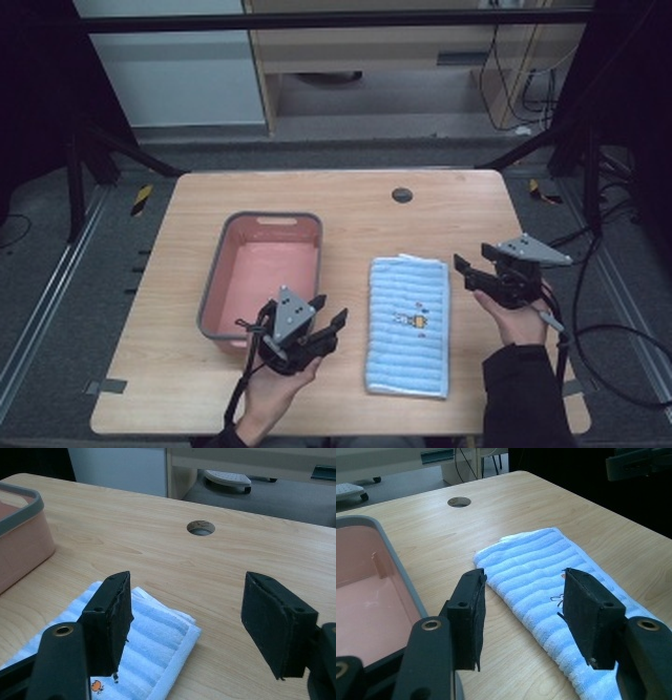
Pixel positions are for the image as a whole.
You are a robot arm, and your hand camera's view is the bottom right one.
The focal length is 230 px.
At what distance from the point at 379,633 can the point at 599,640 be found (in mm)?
243

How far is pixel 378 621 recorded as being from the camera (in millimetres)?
257

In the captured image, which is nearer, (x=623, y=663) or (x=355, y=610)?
(x=623, y=663)

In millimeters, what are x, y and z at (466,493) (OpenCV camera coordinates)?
(-84, -181, 513)

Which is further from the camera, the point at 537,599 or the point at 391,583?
the point at 391,583

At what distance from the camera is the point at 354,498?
1647mm

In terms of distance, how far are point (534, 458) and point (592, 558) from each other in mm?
1221

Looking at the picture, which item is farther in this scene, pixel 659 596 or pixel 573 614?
pixel 659 596

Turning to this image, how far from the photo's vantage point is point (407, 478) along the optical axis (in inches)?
77.20

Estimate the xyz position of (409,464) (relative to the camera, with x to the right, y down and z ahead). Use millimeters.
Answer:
(-551, -644, 1321)

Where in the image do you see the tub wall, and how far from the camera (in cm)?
(404, 578), 18.7 cm

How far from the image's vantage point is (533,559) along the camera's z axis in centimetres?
32.4

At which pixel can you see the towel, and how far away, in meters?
[541,574], 0.301 meters

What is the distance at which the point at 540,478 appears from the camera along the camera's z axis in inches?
23.49

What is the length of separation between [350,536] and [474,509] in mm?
249

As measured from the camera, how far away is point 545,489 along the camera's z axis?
21.59 inches

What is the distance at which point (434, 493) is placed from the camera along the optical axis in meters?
0.509

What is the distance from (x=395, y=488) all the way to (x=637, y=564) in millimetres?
1949

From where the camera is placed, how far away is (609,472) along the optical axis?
0.242 meters
